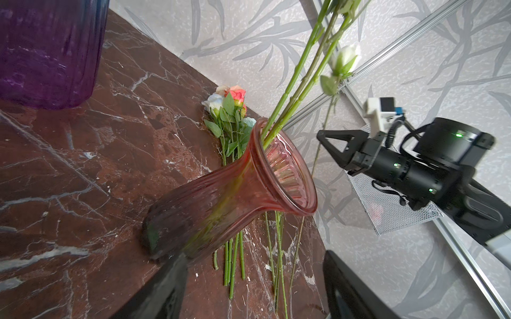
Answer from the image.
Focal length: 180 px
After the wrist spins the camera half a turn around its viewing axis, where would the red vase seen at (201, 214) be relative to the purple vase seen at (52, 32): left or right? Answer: left
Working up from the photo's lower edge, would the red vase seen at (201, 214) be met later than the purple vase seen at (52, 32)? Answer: no
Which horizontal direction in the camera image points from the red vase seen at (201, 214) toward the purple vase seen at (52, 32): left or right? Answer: left
